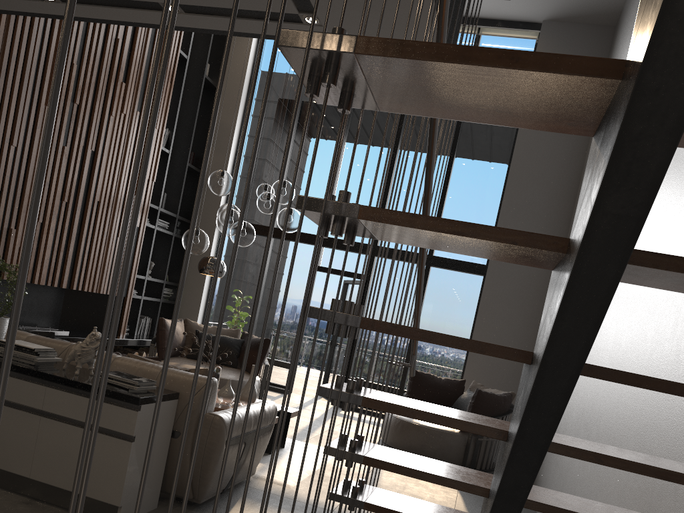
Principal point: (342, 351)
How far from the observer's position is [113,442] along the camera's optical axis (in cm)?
307

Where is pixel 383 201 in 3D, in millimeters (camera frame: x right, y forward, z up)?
(631, 8839, 2272)

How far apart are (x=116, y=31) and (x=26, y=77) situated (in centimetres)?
155

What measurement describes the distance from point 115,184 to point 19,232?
1627 millimetres

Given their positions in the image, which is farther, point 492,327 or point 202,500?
point 492,327

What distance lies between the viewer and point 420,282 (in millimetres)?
2380

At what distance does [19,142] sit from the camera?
5726 mm

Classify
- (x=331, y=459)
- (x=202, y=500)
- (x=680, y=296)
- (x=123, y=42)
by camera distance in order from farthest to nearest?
(x=123, y=42) > (x=331, y=459) > (x=202, y=500) > (x=680, y=296)

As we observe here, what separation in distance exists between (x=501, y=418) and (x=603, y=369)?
5322 mm

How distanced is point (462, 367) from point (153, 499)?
6.05 m

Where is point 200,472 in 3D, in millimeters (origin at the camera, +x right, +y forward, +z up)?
(-833, 3449, -713)

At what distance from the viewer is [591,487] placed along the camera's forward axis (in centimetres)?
332

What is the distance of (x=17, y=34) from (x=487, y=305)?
20.6 ft

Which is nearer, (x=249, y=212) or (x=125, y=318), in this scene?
(x=125, y=318)

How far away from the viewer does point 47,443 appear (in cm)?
317

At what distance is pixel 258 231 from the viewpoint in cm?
933

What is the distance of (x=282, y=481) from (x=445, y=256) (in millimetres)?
5306

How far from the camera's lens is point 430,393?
733cm

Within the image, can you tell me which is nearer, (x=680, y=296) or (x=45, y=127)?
(x=45, y=127)

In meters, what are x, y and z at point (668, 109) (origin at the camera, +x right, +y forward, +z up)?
(0.41, 0.74, 0.31)

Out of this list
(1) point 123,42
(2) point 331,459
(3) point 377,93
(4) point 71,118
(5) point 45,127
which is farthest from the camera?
(1) point 123,42

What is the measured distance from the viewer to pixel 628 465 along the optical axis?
1523 millimetres

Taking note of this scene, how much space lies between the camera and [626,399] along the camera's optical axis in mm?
2987
